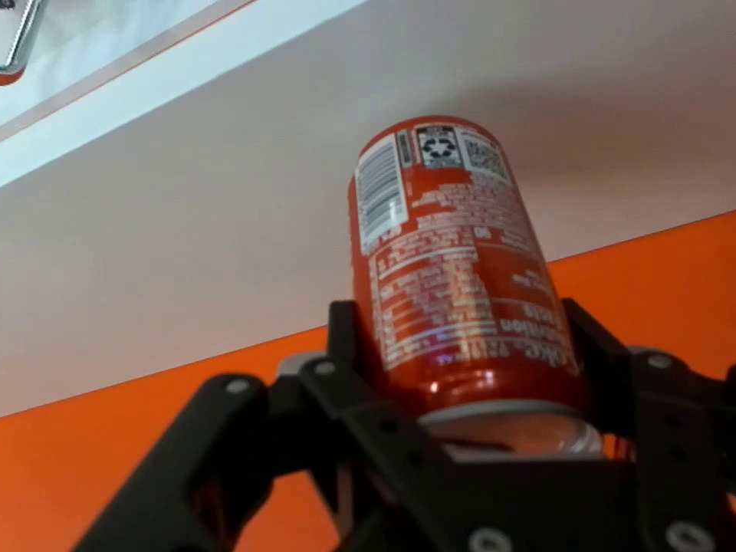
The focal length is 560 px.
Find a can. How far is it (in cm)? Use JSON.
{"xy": [463, 323], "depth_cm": 12.4}
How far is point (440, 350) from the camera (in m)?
0.123
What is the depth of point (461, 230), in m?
0.144
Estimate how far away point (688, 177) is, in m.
0.256
